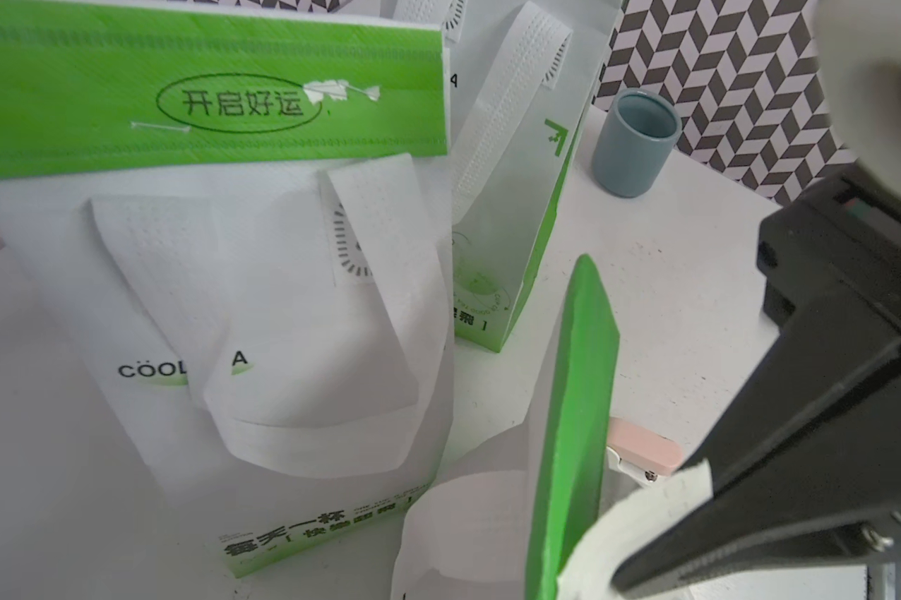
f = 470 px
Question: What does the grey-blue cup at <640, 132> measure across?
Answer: about 6.8 cm

